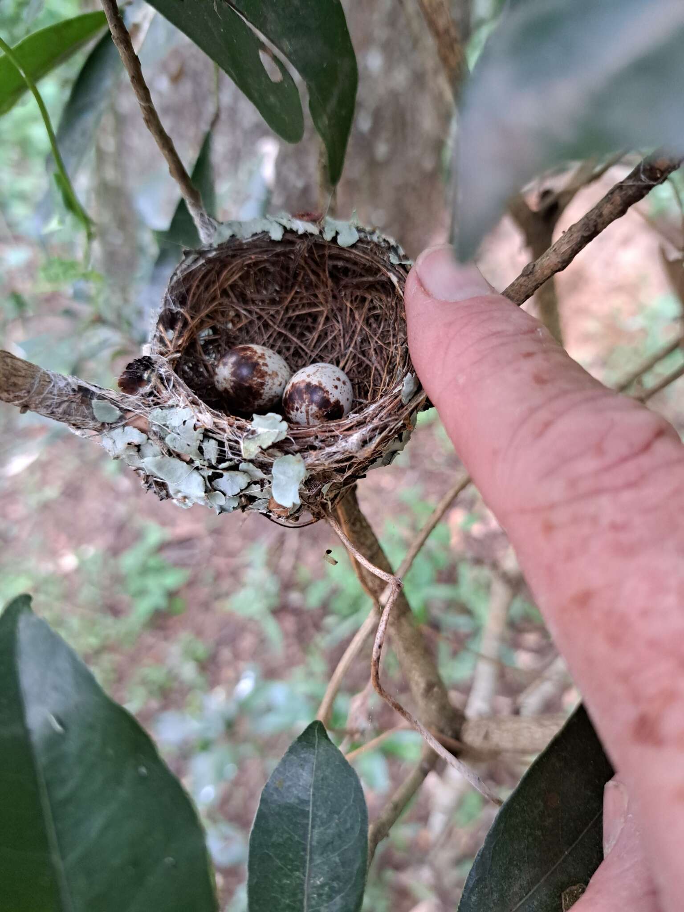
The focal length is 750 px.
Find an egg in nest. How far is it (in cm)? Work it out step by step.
Pixel: (317, 395)
Endpoints: (282, 409), (350, 382)
Apparent size = √((350 - 282)² + (409 - 382)²) = 73 px
Physical size ≈ 1.7 cm
Depth = focal length × physical size / apparent size = 750 × 1.7 / 73 = 17.5 cm
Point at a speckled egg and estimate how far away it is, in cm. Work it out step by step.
Pixel: (252, 377)
Endpoints: (213, 378), (291, 376)
Apparent size = √((291 - 213)² + (378 - 376)²) = 78 px
Physical size ≈ 1.8 cm
Depth = focal length × physical size / apparent size = 750 × 1.8 / 78 = 17.3 cm
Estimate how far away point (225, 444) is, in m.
0.140
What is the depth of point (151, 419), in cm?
13.5
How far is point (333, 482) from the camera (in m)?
0.137
